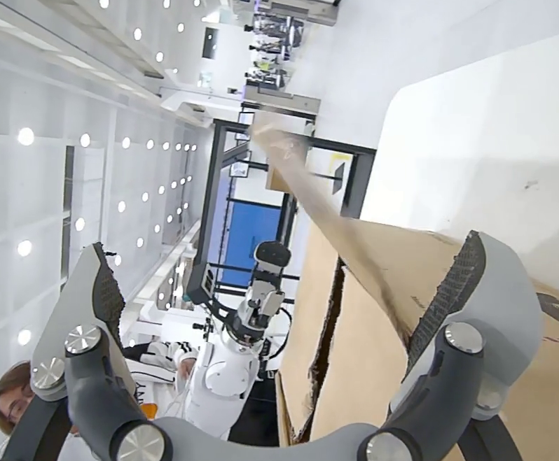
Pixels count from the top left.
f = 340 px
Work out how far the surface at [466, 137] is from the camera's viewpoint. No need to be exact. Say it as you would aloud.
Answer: three hundred eighty-four millimetres
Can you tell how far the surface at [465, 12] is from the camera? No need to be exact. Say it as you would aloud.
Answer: one thousand five hundred twenty-seven millimetres
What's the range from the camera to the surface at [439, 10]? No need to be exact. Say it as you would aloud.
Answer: one thousand seven hundred eighty-four millimetres
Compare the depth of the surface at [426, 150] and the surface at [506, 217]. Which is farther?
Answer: the surface at [426, 150]
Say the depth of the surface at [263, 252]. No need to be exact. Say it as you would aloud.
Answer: five hundred twenty-seven millimetres
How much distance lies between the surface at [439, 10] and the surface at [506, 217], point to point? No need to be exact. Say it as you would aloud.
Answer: two thousand seven millimetres
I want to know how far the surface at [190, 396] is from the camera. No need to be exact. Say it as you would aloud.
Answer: six hundred eight millimetres
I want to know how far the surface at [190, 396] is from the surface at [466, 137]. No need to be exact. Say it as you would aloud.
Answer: six hundred three millimetres
